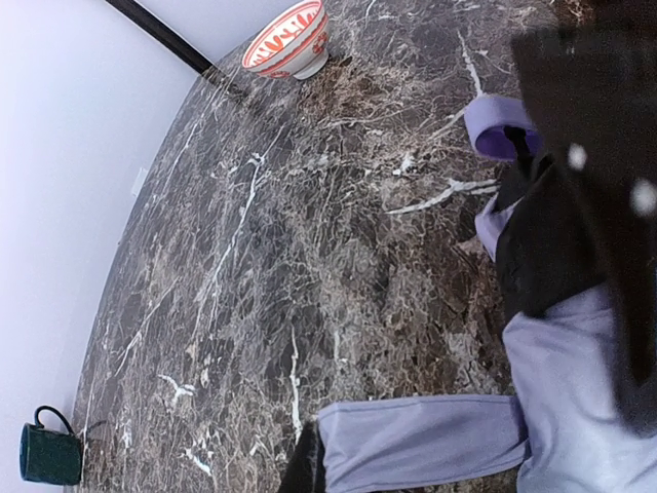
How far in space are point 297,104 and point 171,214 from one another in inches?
8.84

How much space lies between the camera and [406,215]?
0.687 feet

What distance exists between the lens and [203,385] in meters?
0.260

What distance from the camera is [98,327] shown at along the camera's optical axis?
479 mm

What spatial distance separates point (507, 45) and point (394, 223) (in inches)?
6.56

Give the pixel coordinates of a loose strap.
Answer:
[411,446]

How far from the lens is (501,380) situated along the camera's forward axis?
137mm

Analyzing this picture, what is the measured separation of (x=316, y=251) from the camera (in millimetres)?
245

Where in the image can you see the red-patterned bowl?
(291, 39)

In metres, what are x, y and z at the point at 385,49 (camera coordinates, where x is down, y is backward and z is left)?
(-0.192, -0.300, -0.064)

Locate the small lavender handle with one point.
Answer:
(500,128)

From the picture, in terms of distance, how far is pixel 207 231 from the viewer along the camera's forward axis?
0.356 m

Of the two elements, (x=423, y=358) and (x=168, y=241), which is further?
(x=168, y=241)

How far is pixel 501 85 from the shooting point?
19.9 centimetres

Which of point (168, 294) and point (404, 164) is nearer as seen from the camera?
point (404, 164)

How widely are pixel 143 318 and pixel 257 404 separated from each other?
0.230 m

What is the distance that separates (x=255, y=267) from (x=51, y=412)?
492 millimetres

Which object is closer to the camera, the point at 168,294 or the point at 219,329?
the point at 219,329

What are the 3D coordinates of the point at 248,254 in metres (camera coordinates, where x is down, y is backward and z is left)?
(0.005, -0.291, 0.059)

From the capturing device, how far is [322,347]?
207mm
